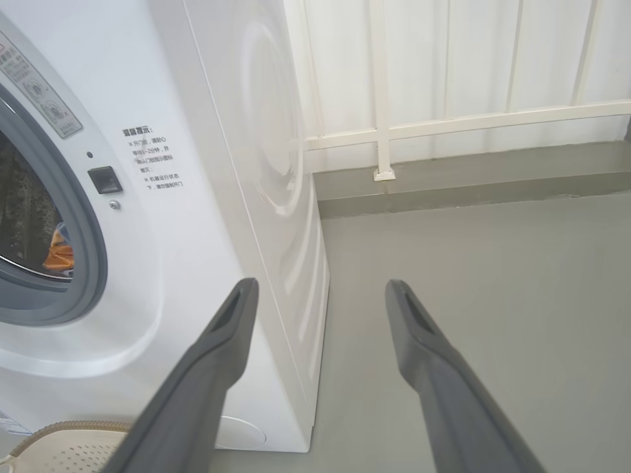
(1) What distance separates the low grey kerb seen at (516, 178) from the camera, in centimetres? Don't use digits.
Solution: one hundred one centimetres
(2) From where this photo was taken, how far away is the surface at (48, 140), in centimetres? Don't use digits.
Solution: twenty-six centimetres
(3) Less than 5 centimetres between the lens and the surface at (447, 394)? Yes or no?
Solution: no
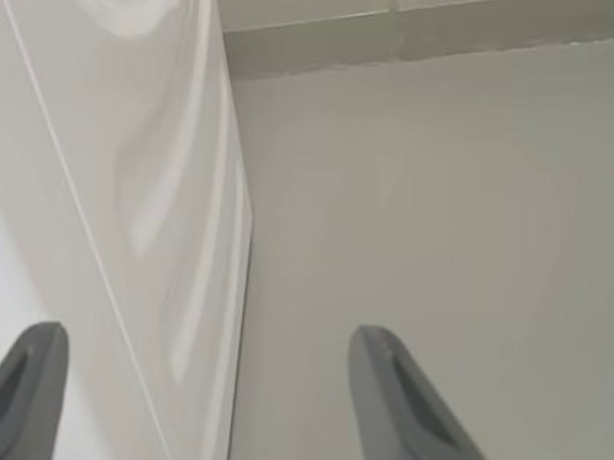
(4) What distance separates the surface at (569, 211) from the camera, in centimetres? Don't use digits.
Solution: seventy-five centimetres
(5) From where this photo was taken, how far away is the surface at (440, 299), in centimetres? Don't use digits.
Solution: sixty-seven centimetres
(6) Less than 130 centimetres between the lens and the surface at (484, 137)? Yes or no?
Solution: yes
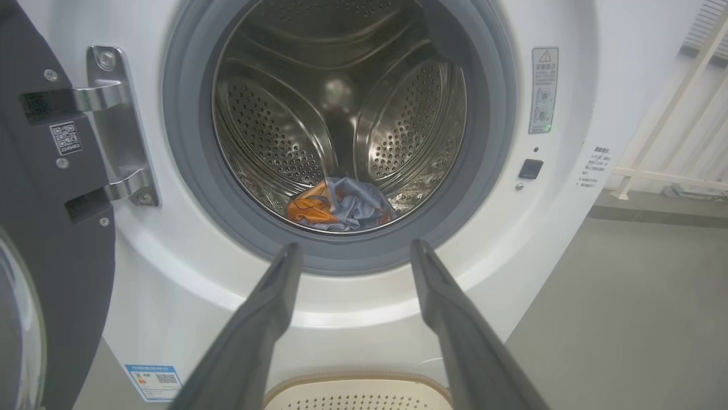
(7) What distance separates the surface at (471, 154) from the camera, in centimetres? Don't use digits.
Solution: thirty-two centimetres
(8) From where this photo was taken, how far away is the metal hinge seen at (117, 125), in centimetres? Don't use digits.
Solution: twenty-three centimetres
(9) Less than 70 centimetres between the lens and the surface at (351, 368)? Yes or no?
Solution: yes
